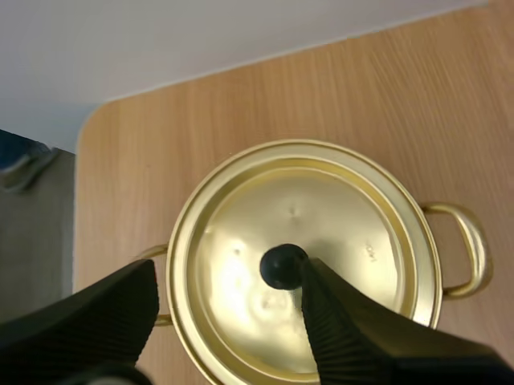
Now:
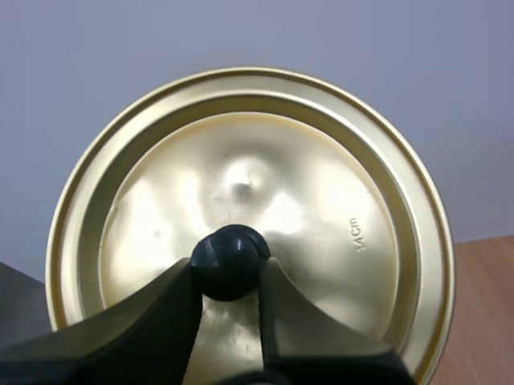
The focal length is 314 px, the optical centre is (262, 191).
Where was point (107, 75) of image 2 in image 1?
out of view
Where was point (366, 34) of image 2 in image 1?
out of view
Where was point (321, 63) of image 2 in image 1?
out of view
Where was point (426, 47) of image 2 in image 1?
out of view
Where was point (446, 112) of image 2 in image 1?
out of view
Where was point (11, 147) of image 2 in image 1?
out of view
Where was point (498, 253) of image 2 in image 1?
out of view
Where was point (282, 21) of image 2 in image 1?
out of view
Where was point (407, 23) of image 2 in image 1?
out of view
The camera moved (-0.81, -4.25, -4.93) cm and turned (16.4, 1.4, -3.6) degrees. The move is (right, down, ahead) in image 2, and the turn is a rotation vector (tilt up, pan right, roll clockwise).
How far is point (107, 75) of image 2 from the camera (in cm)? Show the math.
In image 1: out of view, so can't triangulate
Depth by eye ≈ 21.1 cm
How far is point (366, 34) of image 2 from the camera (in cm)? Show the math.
In image 1: out of view, so can't triangulate
Depth by eye ≈ 19.9 cm
